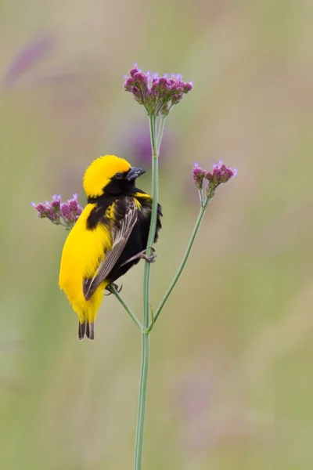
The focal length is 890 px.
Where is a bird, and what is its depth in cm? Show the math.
Location: (106, 236)
Opposite edges: (79, 338), (127, 161)
Apparent size = √((127 − 79)² + (338 − 161)²) = 183 px
True size ≈ 9.6 cm
Depth = focal length × true size / apparent size = 890 × 9.6 / 183 = 46.7 cm
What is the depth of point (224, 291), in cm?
64.6
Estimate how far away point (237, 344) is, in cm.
62.9
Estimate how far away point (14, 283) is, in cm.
62.4
